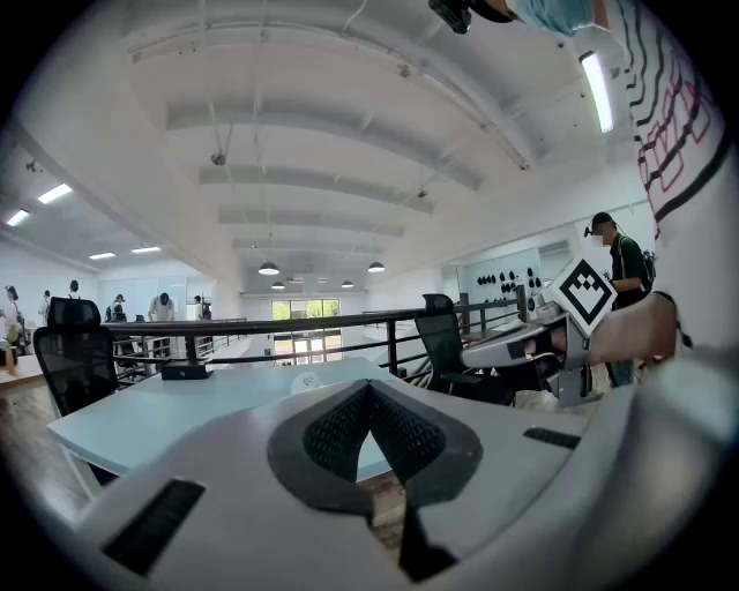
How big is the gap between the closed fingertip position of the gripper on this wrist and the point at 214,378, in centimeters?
100.8

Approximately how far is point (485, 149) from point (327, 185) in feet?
11.148

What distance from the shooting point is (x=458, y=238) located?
4405 mm

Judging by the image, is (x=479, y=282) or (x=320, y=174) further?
(x=479, y=282)

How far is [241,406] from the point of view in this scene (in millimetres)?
446

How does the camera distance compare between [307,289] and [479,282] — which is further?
[307,289]

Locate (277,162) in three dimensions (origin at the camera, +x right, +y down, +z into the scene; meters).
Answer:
(-1.814, -2.664, 2.728)

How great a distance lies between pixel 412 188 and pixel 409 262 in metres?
2.566

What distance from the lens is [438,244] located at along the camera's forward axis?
497.9 cm

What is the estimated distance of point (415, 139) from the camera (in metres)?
2.471

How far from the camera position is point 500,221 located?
3.409m

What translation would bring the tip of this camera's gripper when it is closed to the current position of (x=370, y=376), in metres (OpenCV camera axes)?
(-0.004, 0.317, 0.646)

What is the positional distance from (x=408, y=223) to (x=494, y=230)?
276.5 centimetres

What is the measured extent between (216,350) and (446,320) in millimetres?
5958

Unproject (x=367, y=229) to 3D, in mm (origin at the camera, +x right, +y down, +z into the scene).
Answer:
(-48, -2184, 5463)

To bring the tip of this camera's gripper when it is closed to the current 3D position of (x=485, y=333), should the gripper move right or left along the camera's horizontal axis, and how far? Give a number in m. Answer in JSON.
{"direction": "right", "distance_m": 1.156}

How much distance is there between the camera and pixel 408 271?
6119mm

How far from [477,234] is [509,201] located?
1.148 metres

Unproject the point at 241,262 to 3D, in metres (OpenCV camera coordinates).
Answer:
(-4.837, -1.278, 5.732)

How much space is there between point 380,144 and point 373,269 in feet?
11.918

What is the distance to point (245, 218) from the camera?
381.7cm

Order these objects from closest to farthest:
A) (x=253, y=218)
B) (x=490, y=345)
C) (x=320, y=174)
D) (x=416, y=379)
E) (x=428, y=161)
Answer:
(x=490, y=345) < (x=416, y=379) < (x=428, y=161) < (x=320, y=174) < (x=253, y=218)

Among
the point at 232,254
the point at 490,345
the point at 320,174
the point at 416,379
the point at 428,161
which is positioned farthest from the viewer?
the point at 232,254

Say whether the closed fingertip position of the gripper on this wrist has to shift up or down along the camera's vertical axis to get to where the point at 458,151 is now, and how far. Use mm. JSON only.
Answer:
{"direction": "up", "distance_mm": 2886}

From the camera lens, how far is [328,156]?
283.5 centimetres

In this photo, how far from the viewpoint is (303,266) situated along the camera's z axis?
264.31 inches
